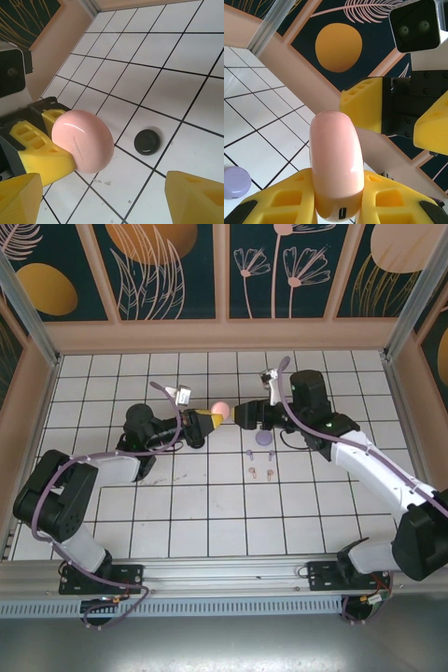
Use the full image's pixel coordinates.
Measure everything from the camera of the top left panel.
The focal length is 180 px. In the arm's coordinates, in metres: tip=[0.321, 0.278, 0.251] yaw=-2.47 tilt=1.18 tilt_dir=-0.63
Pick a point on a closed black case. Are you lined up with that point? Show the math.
Closed black case: pixel (147, 141)
Going straight down, the gripper lands at: (198, 222)
Gap right in the image ≈ -0.045 m
Gap up in the image ≈ 0.130 m
Image right, in the arm's axes = (cos(yaw), sin(yaw)) = (cos(-2.47), sin(-2.47)) = (-0.783, -0.622)
Image up, in the arm's axes = (-sin(yaw), cos(yaw)) = (0.622, -0.783)
Move = gap right × image right + gap up × image up = -0.045 × (-0.783, -0.622) + 0.130 × (0.622, -0.783) = (0.116, -0.074) m
Goal = tip + move = (0.321, 0.278) + (0.116, -0.074) = (0.437, 0.204) m
Length of the move = √(0.116² + (-0.074)²) = 0.138 m
Lined up (within 0.02 m)? 0.138 ≥ 0.02, so no
